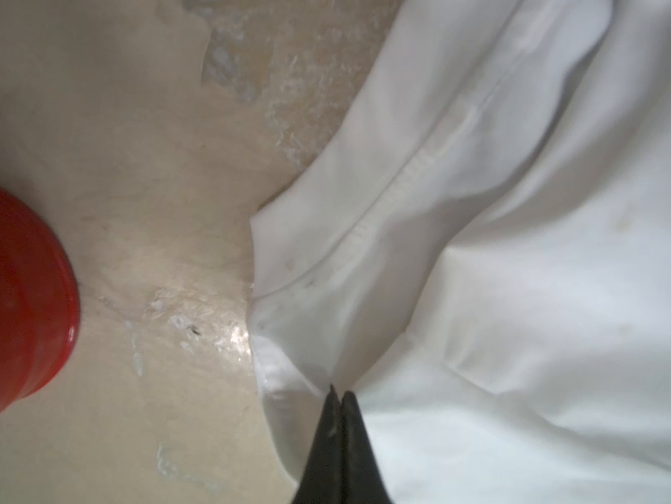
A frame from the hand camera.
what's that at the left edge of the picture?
it's a red, rounded object with a shiny surface, only partly in view.
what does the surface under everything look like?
it's a beige, slightly shiny surface with some worn, scuffed patches.
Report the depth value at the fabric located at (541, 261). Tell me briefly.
It's about 8.4 centimeters away.
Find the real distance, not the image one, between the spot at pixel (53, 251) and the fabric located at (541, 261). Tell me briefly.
About 17.4 centimeters.
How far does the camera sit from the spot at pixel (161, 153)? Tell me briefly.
Estimated at 10.9 centimeters.
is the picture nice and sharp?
no, it's a bit soft and blurry
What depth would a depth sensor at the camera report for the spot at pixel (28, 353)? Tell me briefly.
Close to 10.4 centimeters.
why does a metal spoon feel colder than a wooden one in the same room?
metal conducts heat away from your hand faster than wood does.
